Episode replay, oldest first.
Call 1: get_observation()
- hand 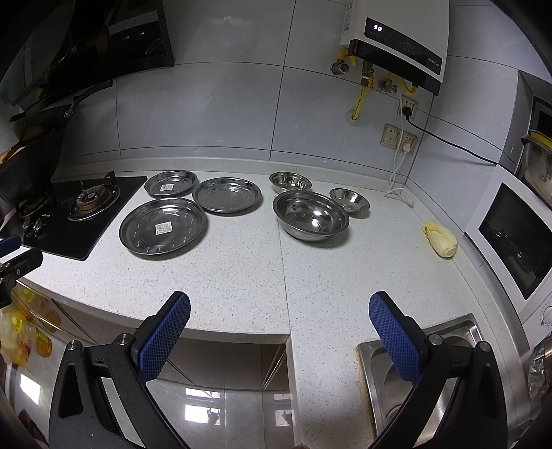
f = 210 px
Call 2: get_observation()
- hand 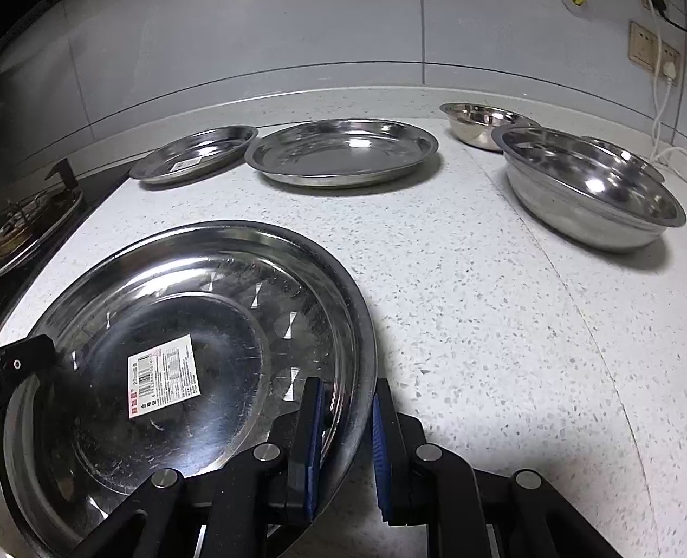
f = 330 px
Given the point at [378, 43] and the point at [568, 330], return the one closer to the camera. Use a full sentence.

In this photo, of the point at [378, 43] and the point at [568, 330], the one closer to the camera is the point at [568, 330].

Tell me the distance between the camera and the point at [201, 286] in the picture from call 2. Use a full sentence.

The range from the camera to the point at [201, 286] in the picture from call 2 is 0.188 m.

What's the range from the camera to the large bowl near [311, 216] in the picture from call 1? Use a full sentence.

The large bowl near [311, 216] in the picture from call 1 appears at a camera distance of 0.542 m.

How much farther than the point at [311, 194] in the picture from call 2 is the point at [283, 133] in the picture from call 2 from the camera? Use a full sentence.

The point at [283, 133] in the picture from call 2 sits deeper in the scene than the point at [311, 194] in the picture from call 2, by 0.092 m.

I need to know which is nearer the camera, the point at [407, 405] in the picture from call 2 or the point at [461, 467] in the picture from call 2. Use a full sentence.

From the camera's viewpoint, the closer of the point at [407, 405] in the picture from call 2 and the point at [461, 467] in the picture from call 2 is the point at [461, 467] in the picture from call 2.

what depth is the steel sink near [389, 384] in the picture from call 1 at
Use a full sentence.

The distance between the lens and the steel sink near [389, 384] in the picture from call 1 is 0.232 m.

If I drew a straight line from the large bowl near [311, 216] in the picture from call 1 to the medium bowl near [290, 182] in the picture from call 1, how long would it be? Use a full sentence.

As the crow flies, the large bowl near [311, 216] in the picture from call 1 to the medium bowl near [290, 182] in the picture from call 1 is 0.178 m.

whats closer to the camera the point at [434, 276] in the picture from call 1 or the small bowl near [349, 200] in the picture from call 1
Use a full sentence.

From the camera's viewpoint, the closer of the point at [434, 276] in the picture from call 1 and the small bowl near [349, 200] in the picture from call 1 is the point at [434, 276] in the picture from call 1.

